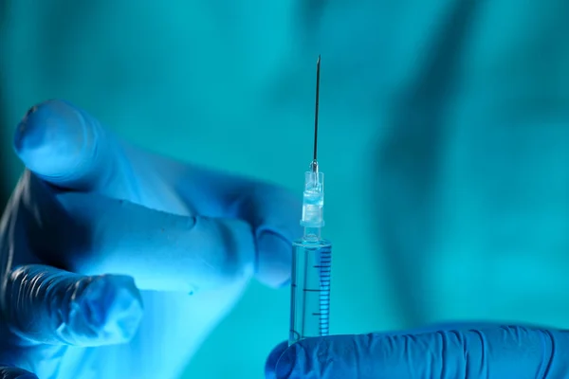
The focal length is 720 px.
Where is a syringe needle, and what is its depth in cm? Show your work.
Location: (317, 106)
Edges: (315, 160), (319, 55)
Apparent span = √((319 − 315)² + (160 − 55)²) = 105 px
Physical span ≈ 3.6 cm
Distance from the camera = focal length × physical span / apparent span = 720 × 3.6 / 105 = 24.7 cm
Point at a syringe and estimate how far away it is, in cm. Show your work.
Location: (311, 255)
Edges: (305, 337), (320, 59)
Apparent span = √((320 − 305)² + (337 − 59)²) = 278 px
Physical span ≈ 9.4 cm
Distance from the camera = focal length × physical span / apparent span = 720 × 9.4 / 278 = 24.3 cm
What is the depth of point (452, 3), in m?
0.292
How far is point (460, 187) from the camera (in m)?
0.290
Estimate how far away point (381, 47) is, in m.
0.299
